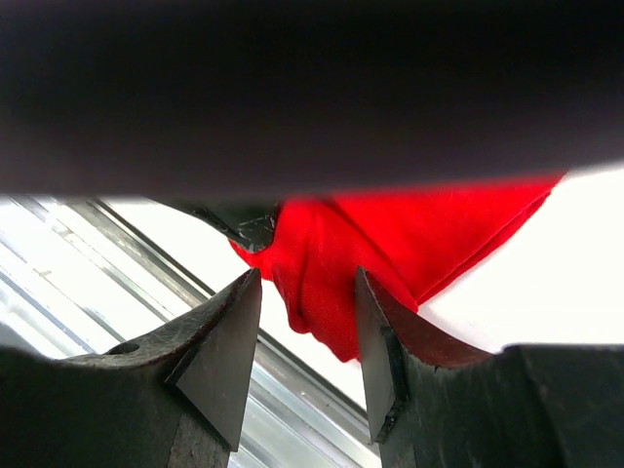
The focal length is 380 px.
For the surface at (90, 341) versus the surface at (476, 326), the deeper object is the surface at (90, 341).
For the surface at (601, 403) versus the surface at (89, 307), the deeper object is the surface at (89, 307).
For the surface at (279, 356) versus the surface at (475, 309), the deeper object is the surface at (279, 356).
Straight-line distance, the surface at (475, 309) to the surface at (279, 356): 9.7 centimeters.
